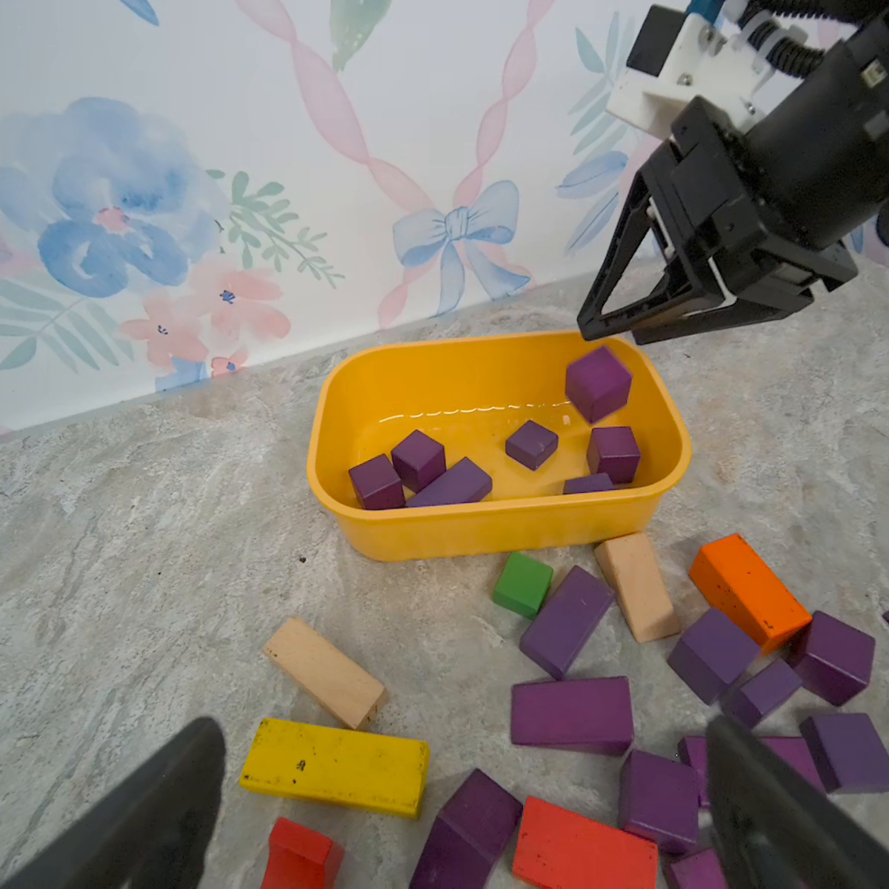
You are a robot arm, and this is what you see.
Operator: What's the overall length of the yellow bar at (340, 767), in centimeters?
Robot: ~9.0 cm
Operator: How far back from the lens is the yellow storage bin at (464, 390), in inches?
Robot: ~16.4 in
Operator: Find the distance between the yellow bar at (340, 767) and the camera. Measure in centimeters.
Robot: ~24.5 cm
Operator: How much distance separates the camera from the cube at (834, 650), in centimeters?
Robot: ~25.9 cm
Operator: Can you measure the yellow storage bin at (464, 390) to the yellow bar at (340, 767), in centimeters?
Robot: ~26.5 cm
